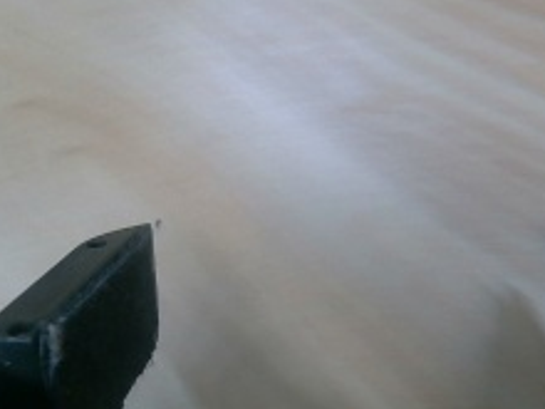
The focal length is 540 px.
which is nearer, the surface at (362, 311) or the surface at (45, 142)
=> surface at (362, 311)
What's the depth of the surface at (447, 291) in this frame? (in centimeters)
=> 11.6
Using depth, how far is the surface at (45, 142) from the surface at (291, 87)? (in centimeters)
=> 6.6
